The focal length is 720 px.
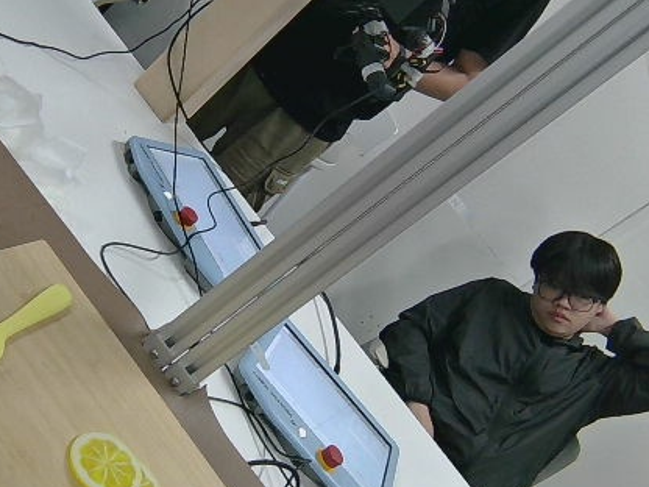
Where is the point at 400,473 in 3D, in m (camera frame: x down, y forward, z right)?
(0.377, 1.189, 0.123)

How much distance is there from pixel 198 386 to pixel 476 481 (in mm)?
1181

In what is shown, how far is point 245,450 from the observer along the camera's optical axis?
2.907 ft

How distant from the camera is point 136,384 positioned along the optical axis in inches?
24.18

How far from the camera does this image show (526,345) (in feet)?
5.962

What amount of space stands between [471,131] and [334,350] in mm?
749

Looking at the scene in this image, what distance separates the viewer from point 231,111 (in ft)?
5.471

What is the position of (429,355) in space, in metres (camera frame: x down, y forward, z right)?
(0.280, 1.831, 0.262)

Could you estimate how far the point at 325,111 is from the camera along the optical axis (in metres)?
1.616

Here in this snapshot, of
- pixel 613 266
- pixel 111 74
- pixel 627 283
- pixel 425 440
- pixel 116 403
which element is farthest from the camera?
pixel 627 283

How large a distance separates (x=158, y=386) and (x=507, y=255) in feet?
6.619

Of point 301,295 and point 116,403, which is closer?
point 116,403

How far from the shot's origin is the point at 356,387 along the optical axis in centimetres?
124.6

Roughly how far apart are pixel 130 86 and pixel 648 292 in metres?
1.847

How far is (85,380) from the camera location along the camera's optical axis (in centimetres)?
56.8

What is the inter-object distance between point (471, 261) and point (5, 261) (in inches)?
83.23

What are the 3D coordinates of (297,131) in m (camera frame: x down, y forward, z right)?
(-0.254, 1.648, -0.063)

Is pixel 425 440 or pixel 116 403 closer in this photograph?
pixel 116 403

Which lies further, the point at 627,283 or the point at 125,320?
the point at 627,283

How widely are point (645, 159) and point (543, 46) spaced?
1988 millimetres

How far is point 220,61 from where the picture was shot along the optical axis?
1263 millimetres

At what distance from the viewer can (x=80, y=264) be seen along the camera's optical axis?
0.674 meters

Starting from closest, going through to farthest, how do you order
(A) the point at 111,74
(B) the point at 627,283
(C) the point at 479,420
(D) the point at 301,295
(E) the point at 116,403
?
1. (E) the point at 116,403
2. (D) the point at 301,295
3. (A) the point at 111,74
4. (C) the point at 479,420
5. (B) the point at 627,283
